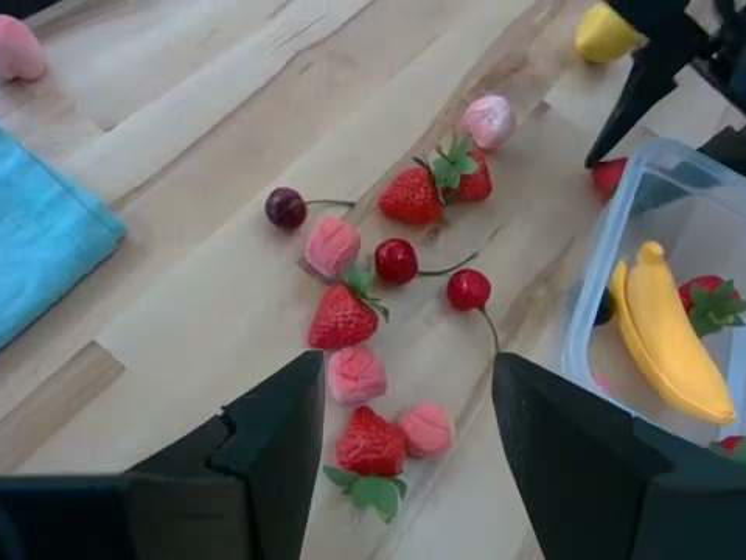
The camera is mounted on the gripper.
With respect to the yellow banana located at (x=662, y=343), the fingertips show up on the left side of the frame.
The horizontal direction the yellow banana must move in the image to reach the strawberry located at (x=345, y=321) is left.
